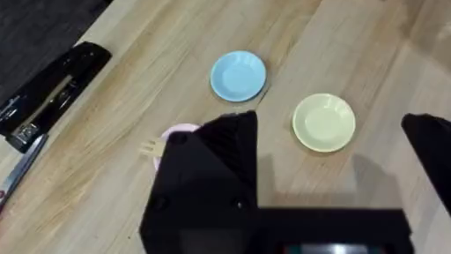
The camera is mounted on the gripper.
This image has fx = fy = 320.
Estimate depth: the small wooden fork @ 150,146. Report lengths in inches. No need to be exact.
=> Roughly 17 inches from the viewpoint.
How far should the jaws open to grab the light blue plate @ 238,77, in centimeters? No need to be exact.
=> Looks like 8 centimeters.
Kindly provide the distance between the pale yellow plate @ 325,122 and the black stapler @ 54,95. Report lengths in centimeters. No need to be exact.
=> The distance is about 38 centimeters.
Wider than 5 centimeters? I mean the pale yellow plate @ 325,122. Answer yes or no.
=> yes
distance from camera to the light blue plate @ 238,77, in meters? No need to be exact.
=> I'd say 0.46 meters.
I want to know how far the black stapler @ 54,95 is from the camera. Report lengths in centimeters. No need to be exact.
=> Maybe 45 centimeters.
